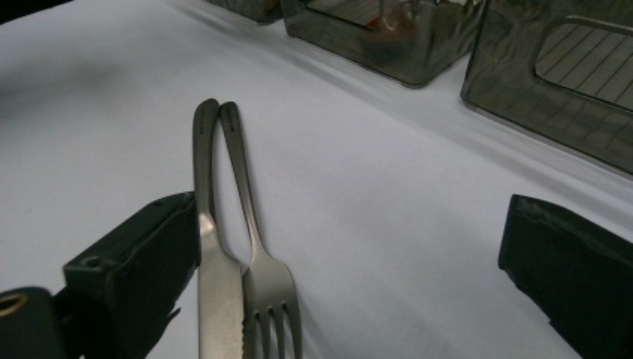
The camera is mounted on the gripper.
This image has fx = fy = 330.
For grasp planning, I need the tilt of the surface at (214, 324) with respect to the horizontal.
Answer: ~10°
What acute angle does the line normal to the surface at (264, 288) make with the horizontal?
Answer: ~84°
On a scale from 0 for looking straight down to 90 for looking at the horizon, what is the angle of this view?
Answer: ~41°
